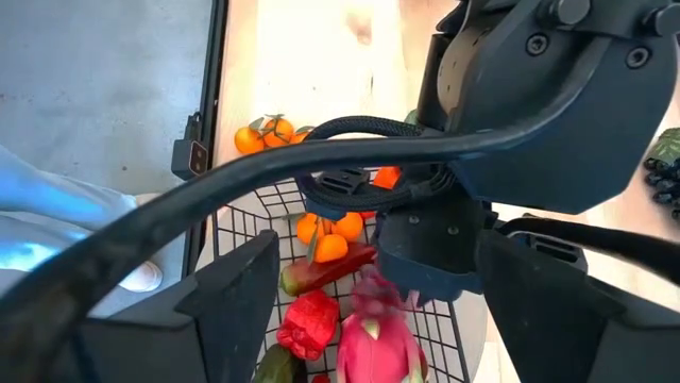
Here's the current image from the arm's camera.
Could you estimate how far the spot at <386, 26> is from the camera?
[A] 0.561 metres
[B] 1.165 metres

[A]

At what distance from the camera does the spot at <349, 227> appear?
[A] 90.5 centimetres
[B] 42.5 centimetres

[B]

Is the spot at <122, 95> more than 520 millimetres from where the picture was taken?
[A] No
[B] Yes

[B]

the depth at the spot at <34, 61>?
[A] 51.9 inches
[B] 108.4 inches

[A]

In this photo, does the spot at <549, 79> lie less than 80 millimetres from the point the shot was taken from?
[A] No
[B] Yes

[A]

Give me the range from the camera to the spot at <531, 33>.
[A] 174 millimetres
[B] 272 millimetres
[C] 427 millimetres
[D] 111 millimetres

[D]

